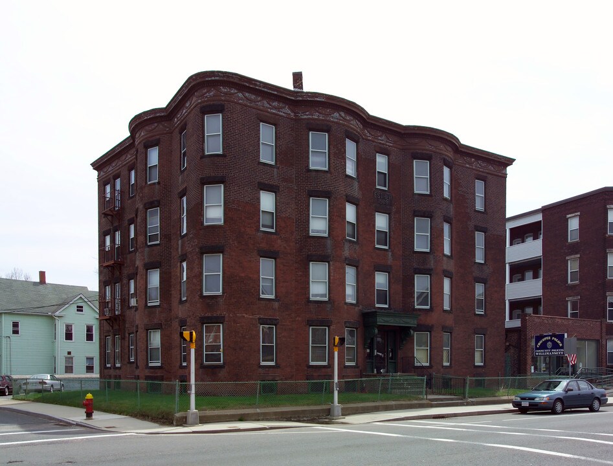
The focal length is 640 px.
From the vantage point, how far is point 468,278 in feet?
125

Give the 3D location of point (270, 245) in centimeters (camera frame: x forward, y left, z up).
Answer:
(2956, 165, -59)

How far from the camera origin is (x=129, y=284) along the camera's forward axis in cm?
3669

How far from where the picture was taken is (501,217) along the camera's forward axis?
40.6m

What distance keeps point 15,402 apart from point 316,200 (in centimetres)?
1947

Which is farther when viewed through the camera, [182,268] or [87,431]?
[182,268]

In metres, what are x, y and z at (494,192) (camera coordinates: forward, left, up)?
(40.41, -11.95, 2.57)

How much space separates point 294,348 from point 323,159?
9189mm

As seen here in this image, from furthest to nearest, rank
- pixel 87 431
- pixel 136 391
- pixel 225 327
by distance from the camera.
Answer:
pixel 136 391 → pixel 225 327 → pixel 87 431

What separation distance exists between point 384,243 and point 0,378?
27358 millimetres

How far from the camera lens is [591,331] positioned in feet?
143

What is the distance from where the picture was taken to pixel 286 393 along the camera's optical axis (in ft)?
93.2

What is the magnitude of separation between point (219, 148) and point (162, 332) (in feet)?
33.4

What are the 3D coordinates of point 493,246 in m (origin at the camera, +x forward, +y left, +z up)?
(40.00, -11.75, -0.83)

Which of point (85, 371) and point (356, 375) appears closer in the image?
point (356, 375)

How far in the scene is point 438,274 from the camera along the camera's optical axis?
35.0 meters

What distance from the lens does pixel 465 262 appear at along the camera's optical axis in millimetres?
38125

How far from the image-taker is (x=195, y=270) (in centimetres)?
2873

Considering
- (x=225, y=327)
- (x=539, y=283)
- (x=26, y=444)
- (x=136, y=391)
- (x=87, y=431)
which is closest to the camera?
(x=26, y=444)

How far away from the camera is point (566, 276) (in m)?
49.5

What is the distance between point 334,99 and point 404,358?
1380cm

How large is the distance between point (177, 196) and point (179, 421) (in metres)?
14.1

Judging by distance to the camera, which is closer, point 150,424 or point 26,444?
point 26,444
